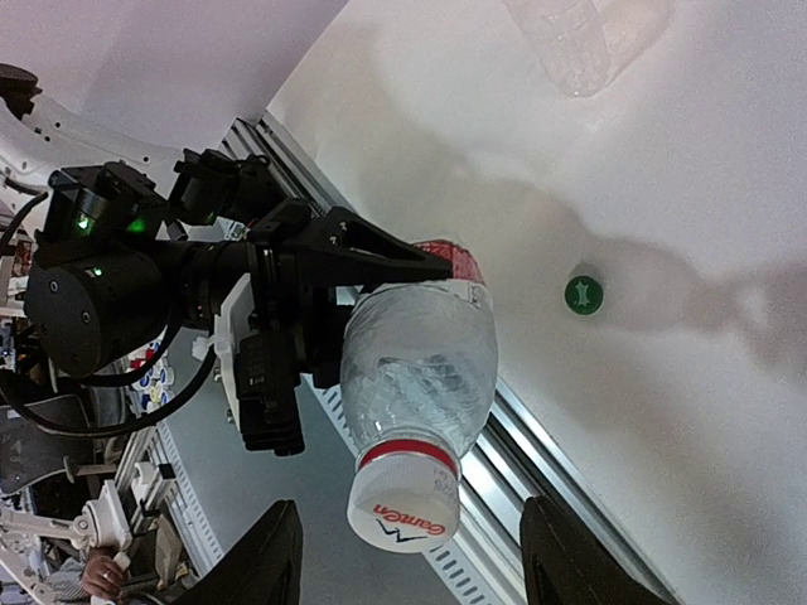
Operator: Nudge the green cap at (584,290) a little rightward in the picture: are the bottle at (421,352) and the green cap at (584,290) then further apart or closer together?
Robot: Further apart
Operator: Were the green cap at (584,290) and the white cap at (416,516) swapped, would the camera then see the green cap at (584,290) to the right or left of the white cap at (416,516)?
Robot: Left
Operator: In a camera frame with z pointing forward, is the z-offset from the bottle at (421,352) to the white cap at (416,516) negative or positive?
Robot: Negative
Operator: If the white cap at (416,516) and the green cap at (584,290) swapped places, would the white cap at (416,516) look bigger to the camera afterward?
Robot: No
